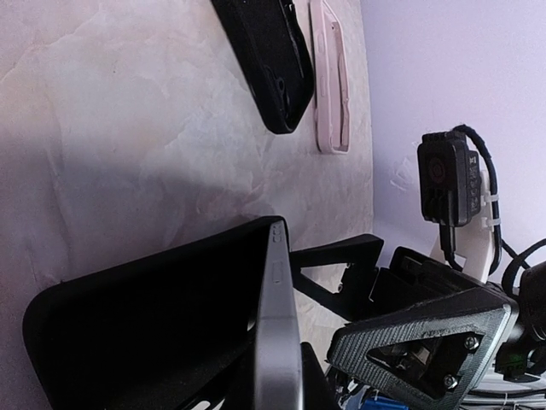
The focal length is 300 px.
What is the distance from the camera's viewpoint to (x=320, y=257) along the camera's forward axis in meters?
0.188

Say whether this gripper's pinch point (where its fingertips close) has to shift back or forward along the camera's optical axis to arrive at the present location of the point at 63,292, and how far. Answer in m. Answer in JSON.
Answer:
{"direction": "back", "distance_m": 0.025}

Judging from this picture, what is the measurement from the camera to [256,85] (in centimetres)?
15.9

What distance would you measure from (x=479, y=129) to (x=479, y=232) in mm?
431

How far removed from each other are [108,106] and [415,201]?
561 millimetres

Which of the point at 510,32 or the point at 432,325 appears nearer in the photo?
the point at 432,325

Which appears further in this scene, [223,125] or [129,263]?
[223,125]

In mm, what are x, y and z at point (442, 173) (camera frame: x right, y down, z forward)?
(95, -18, 152)

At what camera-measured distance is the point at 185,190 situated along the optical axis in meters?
0.122

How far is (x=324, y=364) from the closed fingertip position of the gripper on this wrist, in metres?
0.254

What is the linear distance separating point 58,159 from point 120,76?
3.7 cm

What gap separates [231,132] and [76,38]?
0.089 meters

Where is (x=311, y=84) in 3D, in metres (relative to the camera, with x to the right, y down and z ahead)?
(0.029, -0.092, 0.216)

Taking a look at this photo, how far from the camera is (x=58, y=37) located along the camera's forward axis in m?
0.065

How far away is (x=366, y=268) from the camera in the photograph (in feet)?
0.663

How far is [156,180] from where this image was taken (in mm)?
108

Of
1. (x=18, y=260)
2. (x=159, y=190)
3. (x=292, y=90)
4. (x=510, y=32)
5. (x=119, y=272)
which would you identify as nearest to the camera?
(x=18, y=260)

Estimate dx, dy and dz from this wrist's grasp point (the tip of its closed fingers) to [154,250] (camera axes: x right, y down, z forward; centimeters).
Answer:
(-4.6, -3.4, 1.4)

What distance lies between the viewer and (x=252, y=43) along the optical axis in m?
0.148

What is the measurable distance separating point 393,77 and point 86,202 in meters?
0.576

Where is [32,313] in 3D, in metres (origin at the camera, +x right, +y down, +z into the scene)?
(-0.066, 0.030, 0.061)

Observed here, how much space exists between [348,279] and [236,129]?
4.85 inches

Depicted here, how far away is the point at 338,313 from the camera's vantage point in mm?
202

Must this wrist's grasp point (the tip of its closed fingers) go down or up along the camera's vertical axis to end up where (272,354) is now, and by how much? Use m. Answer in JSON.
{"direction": "up", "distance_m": 0.017}

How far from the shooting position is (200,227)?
13.1 cm

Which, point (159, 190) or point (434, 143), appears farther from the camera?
point (434, 143)

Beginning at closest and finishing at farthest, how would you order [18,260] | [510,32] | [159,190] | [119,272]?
[18,260]
[119,272]
[159,190]
[510,32]
